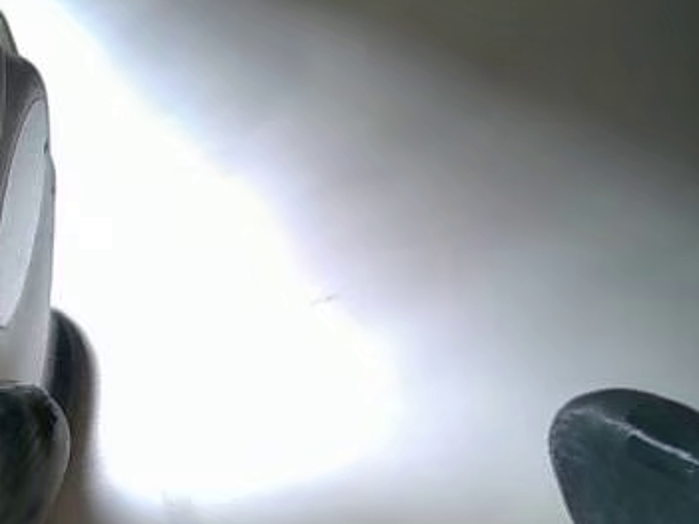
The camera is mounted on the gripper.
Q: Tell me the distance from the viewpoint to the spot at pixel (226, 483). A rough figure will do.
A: Close to 51 centimeters.
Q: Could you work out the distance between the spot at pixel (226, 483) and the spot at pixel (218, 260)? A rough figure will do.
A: It's about 15 centimeters.
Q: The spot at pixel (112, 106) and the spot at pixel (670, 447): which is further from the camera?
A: My answer is the spot at pixel (112, 106).
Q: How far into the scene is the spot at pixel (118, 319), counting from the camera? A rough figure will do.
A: Maybe 50 centimeters.
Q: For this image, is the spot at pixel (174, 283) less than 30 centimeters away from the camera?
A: no
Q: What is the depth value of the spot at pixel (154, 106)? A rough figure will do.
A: The spot at pixel (154, 106) sits about 50 centimeters away.
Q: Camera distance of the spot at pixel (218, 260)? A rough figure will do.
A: About 51 centimeters from the camera.
